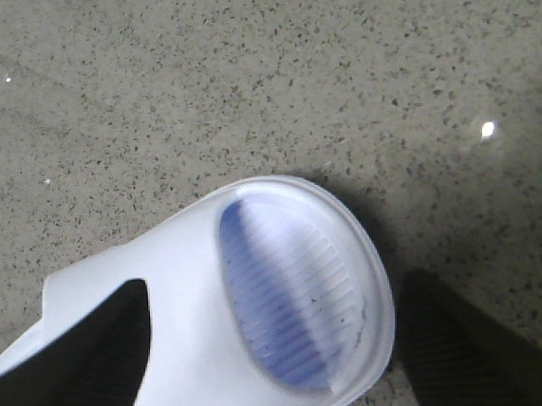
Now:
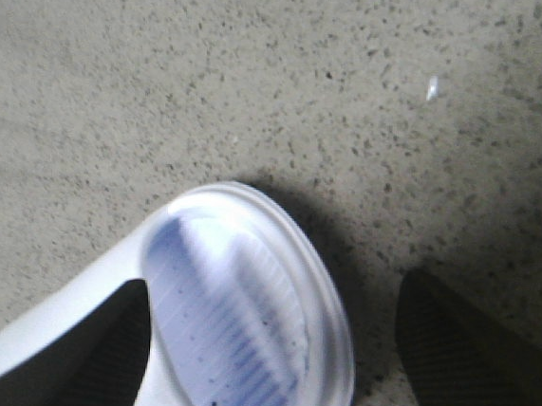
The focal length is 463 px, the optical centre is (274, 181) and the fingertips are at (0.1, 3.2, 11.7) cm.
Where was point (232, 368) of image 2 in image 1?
[272, 333]
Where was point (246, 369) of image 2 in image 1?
[287, 335]
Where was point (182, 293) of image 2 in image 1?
[231, 264]
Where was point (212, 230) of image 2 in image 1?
[273, 215]
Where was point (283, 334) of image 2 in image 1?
[332, 311]
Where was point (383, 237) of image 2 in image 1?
[423, 246]
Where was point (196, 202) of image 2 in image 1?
[264, 189]
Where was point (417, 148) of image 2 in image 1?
[465, 179]
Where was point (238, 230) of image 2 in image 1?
[301, 220]
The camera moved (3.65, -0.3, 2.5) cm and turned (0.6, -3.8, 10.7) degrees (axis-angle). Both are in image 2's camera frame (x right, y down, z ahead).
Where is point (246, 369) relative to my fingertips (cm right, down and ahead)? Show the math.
In image 1: (287, 335)
Lens distortion: small
With the camera's turn undone = (287, 335) rotated by (-0.6, 3.8, -10.7) degrees = (347, 333)
Parallax in x = 347 - 246 = 101 px
Pixels from centre = 347 - 274 = 73 px
Depth = (focal length · move right - pixels from centre · move ahead) / parallax = (463 · 3.65 - 73 · 2.5) / 101 = (1689.95 - 182.5) / 101 = 1507.45 / 101 = 14.9 cm
Right of the camera = (x - centre x) · depth / focal length = (246 - 274) · 14.9 / 463 = -0.9 cm
Down from the camera = (y - centre y) · depth / focal length = (369 - 181) · 14.9 / 463 = 6.1 cm
From the fingertips = (right, down, depth) - fingertips = (-0.9, 6.1, 14.9) - (0.1, 3.2, 11.7) = (-1.0, 2.9, 3.2) cm
Is that point where the fingertips would close? no
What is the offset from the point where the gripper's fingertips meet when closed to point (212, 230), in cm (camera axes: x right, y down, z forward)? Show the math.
In image 1: (273, 215)
Lens distortion: small
With the camera's turn undone = (273, 215) rotated by (-0.6, 3.8, -10.7) degrees = (310, 217)
Parallax in x = 310 - 212 = 98 px
Pixels from centre = 310 - 274 = 36 px
Depth = (focal length · move right - pixels from centre · move ahead) / parallax = (463 · 3.65 - 36 · 2.5) / 98 = (1689.95 - 90) / 98 = 1599.95 / 98 = 16.3 cm
Right of the camera = (x - centre x) · depth / focal length = (212 - 274) · 16.3 / 463 = -2.2 cm
Down from the camera = (y - centre y) · depth / focal length = (230 - 181) · 16.3 / 463 = 1.7 cm
From the fingertips = (right, down, depth) - fingertips = (-2.2, 1.7, 16.3) - (0.1, 3.2, 11.7) = (-2.3, -1.5, 4.6) cm
Is that point where the fingertips would close? no
